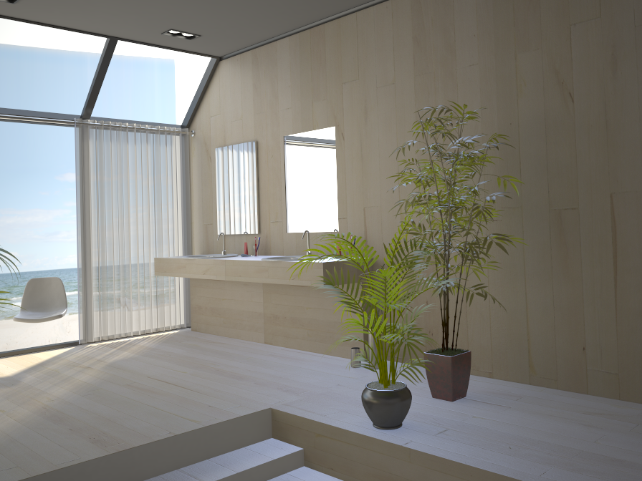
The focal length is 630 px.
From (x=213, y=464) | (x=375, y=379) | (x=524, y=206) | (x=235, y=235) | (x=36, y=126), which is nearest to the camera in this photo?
(x=213, y=464)

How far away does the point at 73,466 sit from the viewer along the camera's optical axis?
2932 millimetres

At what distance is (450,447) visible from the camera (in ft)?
9.73

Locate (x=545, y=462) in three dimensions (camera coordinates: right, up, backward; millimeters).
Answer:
(958, -943, -2750)

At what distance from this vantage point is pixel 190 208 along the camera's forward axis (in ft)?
21.8

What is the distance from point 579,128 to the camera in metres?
3.68

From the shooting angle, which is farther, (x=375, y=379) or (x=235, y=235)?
(x=235, y=235)

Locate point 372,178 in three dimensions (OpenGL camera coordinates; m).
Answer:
(0.40, 0.48, -4.87)

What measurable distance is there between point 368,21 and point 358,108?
68 cm

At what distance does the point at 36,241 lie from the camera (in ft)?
49.7

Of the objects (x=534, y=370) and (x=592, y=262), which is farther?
(x=534, y=370)

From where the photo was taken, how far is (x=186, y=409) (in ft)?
12.3

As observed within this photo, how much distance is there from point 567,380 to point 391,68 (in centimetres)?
248

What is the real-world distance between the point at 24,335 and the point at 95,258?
413 inches

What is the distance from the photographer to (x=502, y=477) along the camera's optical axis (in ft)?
8.64

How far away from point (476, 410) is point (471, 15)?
2534mm

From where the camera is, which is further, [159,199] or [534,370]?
[159,199]

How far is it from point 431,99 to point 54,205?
514 inches

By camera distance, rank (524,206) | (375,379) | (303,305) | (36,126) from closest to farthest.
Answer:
1. (524,206)
2. (375,379)
3. (303,305)
4. (36,126)

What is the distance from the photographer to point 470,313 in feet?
14.1

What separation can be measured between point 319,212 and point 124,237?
210 cm

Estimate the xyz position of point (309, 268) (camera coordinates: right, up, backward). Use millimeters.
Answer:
(-86, -200, -4655)

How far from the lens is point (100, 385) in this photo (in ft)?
14.5
